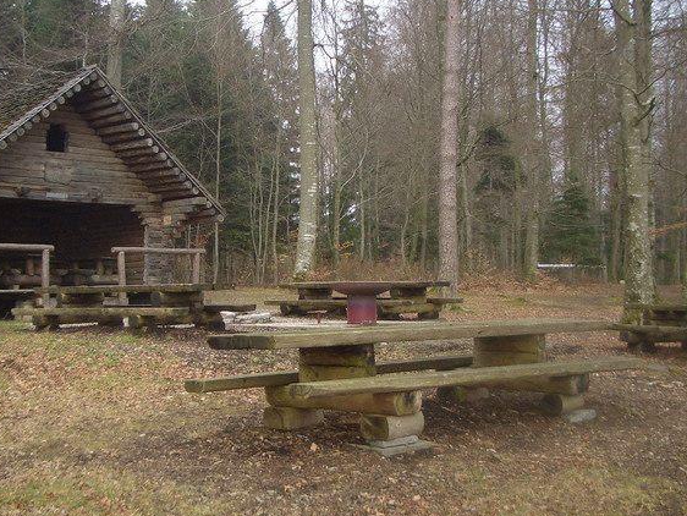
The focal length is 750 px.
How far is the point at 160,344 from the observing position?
33.5 feet

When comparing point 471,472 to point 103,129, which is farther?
point 103,129

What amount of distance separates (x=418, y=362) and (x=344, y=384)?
6.91ft

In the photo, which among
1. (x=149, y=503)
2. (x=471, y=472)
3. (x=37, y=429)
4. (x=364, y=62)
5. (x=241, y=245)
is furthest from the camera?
(x=241, y=245)

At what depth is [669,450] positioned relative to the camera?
611 cm

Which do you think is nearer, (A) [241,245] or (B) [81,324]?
(B) [81,324]

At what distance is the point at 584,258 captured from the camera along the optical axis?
3511 centimetres

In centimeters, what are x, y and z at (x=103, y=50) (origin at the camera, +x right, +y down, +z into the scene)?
(-853, -736, 2633)

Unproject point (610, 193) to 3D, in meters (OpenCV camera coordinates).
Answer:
(13.18, -3.16, 38.09)

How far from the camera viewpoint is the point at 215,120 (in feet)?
103

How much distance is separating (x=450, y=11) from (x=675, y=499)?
513 inches

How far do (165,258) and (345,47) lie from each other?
22.4ft

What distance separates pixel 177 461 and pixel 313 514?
1340 mm

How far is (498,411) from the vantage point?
7204 millimetres

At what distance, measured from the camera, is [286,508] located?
4.44 m

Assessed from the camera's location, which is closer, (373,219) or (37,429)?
(37,429)

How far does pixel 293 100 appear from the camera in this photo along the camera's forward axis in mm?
32082

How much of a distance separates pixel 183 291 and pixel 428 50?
63.3 ft

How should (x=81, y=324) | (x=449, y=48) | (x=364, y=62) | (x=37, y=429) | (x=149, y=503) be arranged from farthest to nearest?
(x=364, y=62)
(x=449, y=48)
(x=81, y=324)
(x=37, y=429)
(x=149, y=503)

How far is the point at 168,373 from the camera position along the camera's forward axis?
8.54 metres

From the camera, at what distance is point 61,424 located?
20.9ft

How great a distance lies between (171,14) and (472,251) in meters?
13.5

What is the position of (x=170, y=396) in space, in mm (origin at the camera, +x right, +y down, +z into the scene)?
(-1763, 1415, 7509)
